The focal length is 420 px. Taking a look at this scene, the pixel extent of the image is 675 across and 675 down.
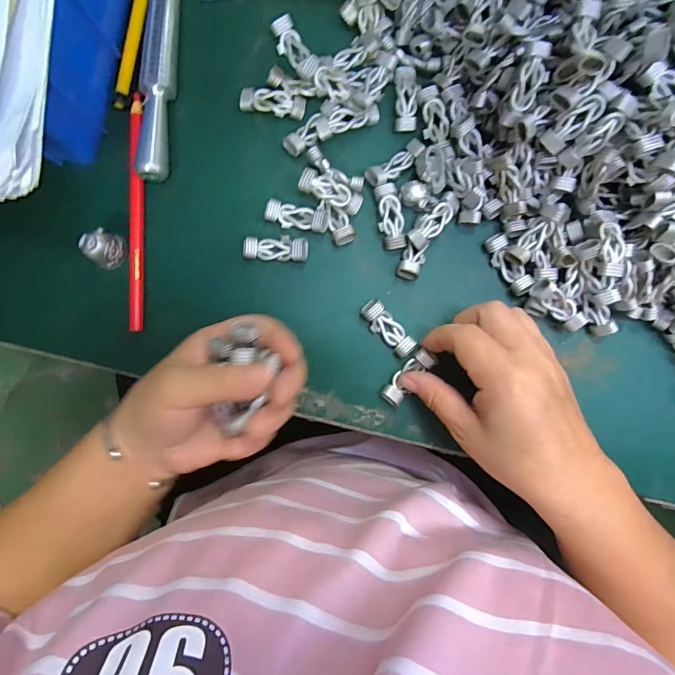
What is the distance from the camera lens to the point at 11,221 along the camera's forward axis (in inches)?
11.05

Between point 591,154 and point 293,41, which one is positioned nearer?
point 591,154

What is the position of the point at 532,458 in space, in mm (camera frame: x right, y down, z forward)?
(105, 65, 233)

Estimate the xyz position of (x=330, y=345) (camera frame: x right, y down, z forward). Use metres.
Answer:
(-0.006, 0.005, 0.301)

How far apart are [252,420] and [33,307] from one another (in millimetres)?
193

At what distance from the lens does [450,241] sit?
30.4cm

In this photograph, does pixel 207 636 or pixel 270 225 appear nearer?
pixel 207 636

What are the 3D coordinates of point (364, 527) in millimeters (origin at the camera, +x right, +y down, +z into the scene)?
(14, 102, 229)

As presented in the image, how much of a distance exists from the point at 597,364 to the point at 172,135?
0.35 metres

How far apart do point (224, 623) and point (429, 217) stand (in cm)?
25.4

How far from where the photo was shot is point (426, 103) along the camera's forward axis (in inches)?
11.38

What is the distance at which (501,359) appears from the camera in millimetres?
238

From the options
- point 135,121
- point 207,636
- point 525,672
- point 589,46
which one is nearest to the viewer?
point 207,636

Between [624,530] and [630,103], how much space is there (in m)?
0.24

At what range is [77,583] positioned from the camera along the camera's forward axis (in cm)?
19.9

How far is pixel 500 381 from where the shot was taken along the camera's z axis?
0.774 feet

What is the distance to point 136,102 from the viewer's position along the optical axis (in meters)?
0.28

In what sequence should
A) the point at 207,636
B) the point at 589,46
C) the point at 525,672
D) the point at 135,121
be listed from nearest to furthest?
the point at 207,636
the point at 525,672
the point at 589,46
the point at 135,121

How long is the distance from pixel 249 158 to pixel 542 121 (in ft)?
0.64

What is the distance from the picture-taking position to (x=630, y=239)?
294 millimetres

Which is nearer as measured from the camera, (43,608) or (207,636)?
(207,636)

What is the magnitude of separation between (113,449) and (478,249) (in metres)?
0.27

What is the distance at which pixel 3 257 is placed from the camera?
28.6cm
